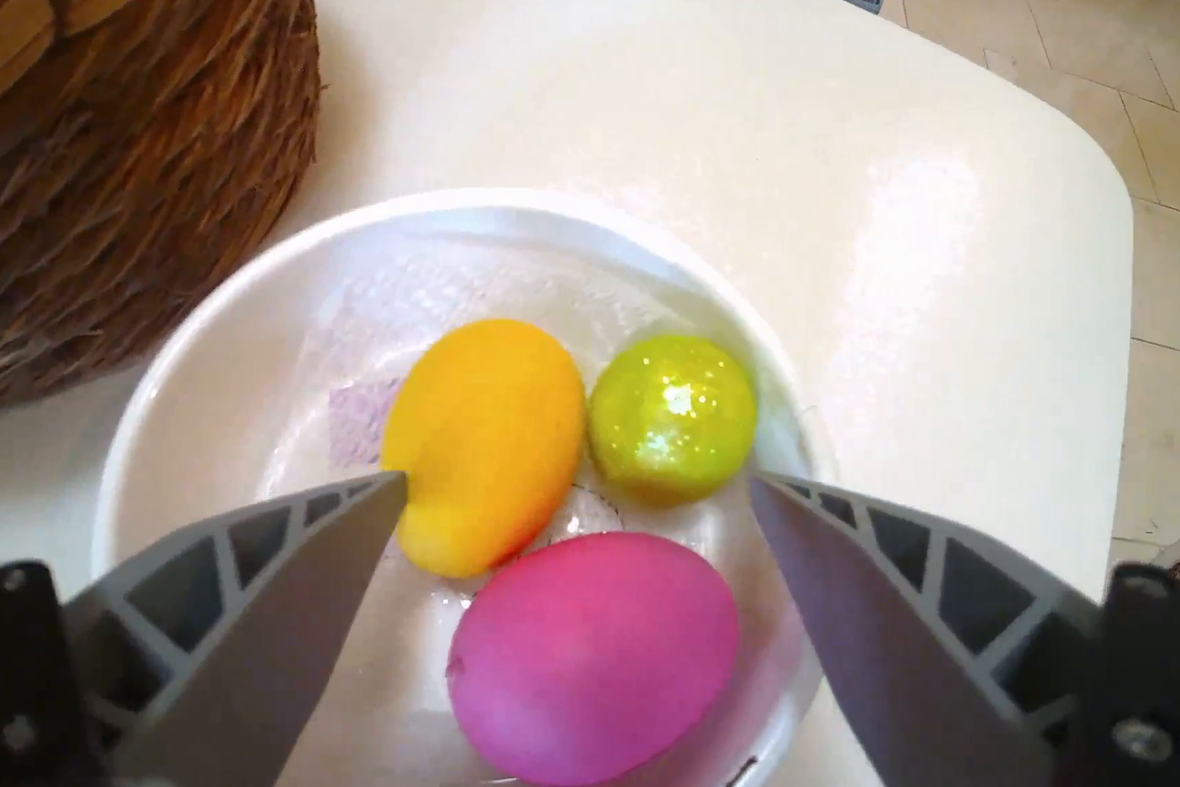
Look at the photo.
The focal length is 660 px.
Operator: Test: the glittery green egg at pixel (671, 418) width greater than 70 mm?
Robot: No
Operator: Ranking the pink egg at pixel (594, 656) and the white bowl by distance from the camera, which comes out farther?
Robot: The white bowl
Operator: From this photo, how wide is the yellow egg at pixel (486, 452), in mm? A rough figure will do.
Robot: 41 mm
